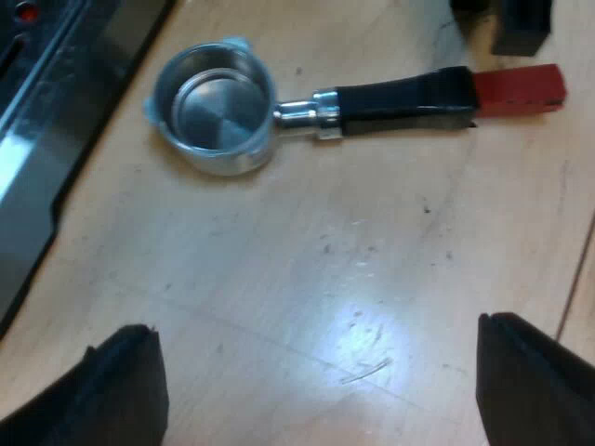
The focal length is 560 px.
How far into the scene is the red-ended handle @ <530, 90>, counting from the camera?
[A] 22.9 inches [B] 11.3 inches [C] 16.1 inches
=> B
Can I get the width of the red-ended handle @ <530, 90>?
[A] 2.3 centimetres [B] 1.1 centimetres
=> A
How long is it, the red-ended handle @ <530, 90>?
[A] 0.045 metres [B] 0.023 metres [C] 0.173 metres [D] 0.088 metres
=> A
